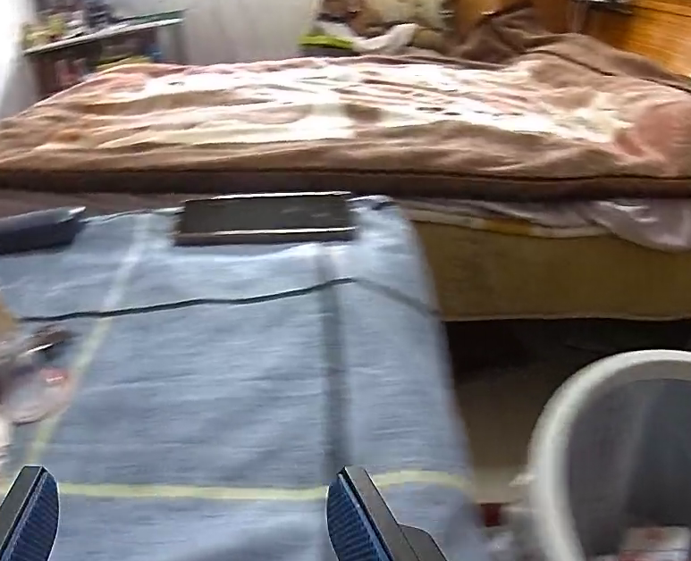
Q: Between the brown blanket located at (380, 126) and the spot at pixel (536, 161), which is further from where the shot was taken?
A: The brown blanket located at (380, 126).
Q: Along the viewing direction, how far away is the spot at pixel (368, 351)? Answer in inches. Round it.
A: 12in.
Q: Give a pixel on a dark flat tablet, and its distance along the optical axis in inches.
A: (268, 220), 19in
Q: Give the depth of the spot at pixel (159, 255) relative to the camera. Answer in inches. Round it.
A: 17in.
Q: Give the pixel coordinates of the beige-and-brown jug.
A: Not in frame.
